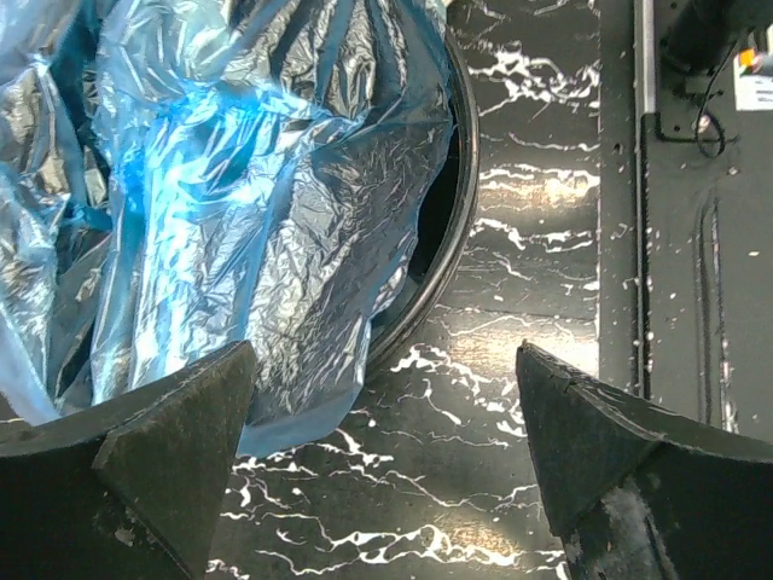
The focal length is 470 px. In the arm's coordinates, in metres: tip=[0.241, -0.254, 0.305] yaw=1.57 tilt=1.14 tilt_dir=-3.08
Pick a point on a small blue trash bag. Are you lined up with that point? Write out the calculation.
Small blue trash bag: at (219, 163)
Spot straight below the gripper: (391, 366)
Error right in the picture: about -0.073 m
Error up in the picture: about 0.083 m
Picture right, in the arm's axes = (cos(yaw), sin(yaw)) = (cos(1.57), sin(1.57)) = (0.001, 1.000)
Picture up, in the arm's axes = (-sin(yaw), cos(yaw)) = (-1.000, 0.001)
Move = error right * picture right + error up * picture up = -0.073 * (0.001, 1.000) + 0.083 * (-1.000, 0.001) = (-0.083, -0.073) m
New position = tip + move = (0.241, -0.254) + (-0.083, -0.073) = (0.158, -0.327) m
Distance to move = sqrt((-0.083)^2 + (-0.073)^2) = 0.111 m
Lined up (within 0.02 m)? 0.111 >= 0.02, so no
